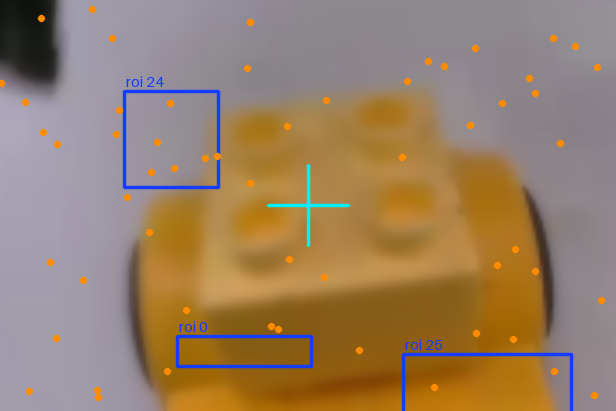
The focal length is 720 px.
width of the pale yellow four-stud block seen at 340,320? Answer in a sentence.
The pale yellow four-stud block seen at 340,320 is roughly 0.032 m across.

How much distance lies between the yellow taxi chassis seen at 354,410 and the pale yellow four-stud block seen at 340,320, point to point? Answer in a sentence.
The distance from the yellow taxi chassis seen at 354,410 to the pale yellow four-stud block seen at 340,320 is 0.015 m.

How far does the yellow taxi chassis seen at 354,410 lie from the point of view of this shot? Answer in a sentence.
The camera sees the yellow taxi chassis seen at 354,410 at a depth of 0.093 m.

